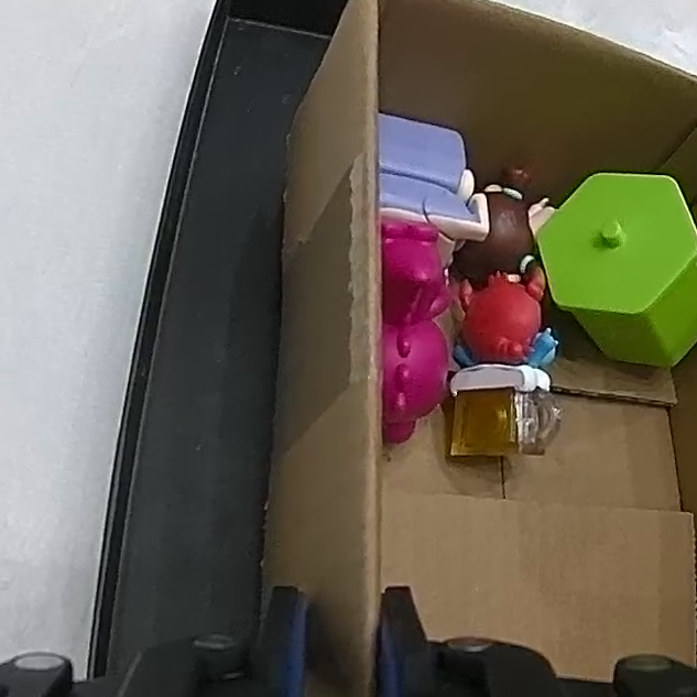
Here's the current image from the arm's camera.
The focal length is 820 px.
Q1. the red toy, width
Use mm. Leave out the unit.
A1. 26

Q2. Quick check: how far is the small amber bottle at column 486, row 421 from the green hexagonal lidded pot at column 629, row 278 (mm)? Leave out the unit.
A2. 67

Q3. What distance is there between the lilac block at column 420, row 167 and the brown-haired doll at column 502, row 228 (mm)? Leave out the unit.
A3. 38

